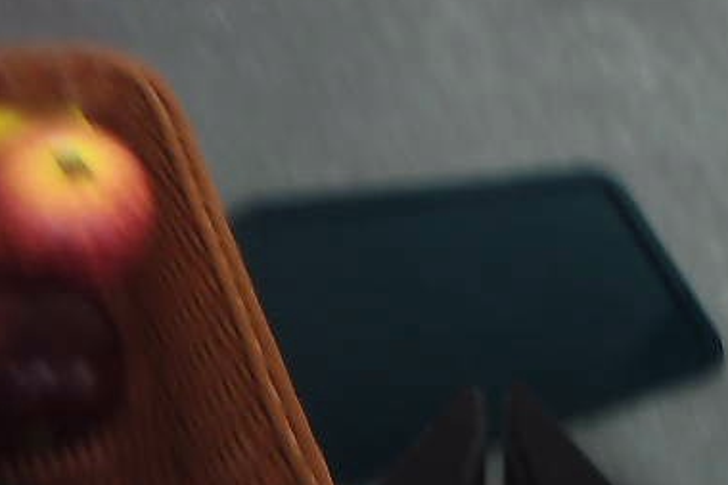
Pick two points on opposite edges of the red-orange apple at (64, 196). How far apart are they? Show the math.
Real size: about 6.6 cm
Endpoints: (54, 276), (74, 120)
Size in the image = sqrt((74 - 54)^2 + (276 - 120)^2) = 157 px
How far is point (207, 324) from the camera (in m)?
0.354
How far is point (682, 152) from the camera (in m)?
0.656
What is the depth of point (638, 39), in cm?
73.7
